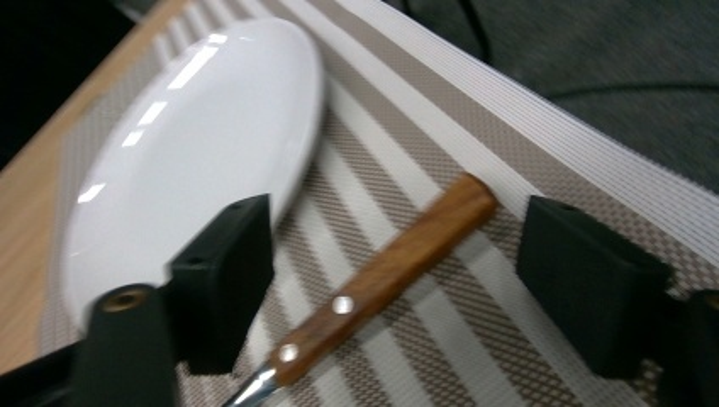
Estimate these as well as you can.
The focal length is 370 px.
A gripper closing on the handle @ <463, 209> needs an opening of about 1.4cm.
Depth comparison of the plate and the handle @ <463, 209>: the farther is the plate.
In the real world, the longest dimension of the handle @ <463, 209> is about 10.0cm.
